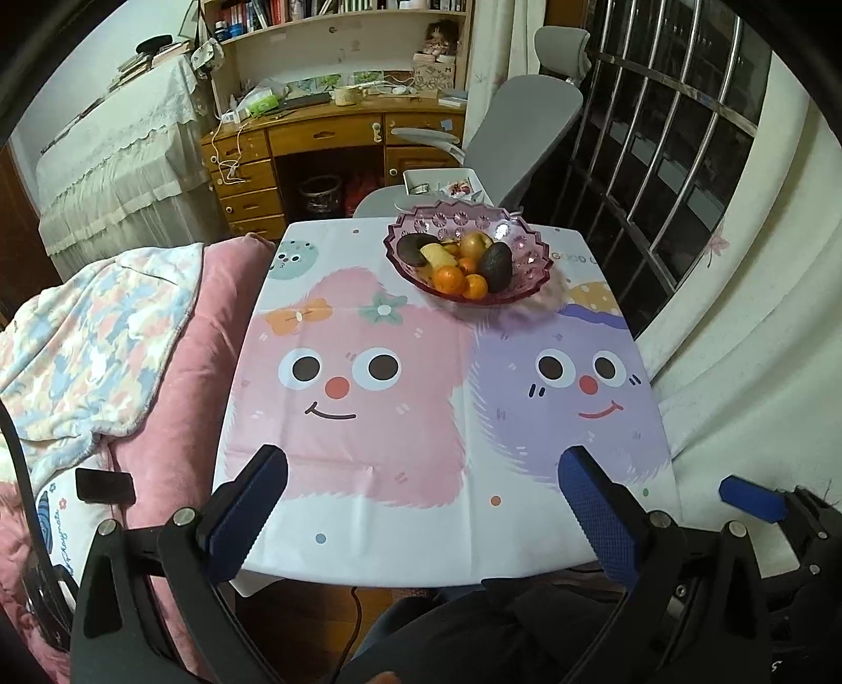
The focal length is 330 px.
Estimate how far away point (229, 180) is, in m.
1.134
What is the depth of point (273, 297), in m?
0.515
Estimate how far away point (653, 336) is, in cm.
42.9
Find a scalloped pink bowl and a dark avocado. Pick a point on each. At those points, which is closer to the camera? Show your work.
Scalloped pink bowl: pixel (445, 219), depth ≈ 57.2 cm
Dark avocado: pixel (495, 264), depth ≈ 45.8 cm
Comparison: 45.8 < 57.2
Answer: dark avocado
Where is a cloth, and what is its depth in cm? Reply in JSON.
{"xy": [440, 456], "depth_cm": 38.2}
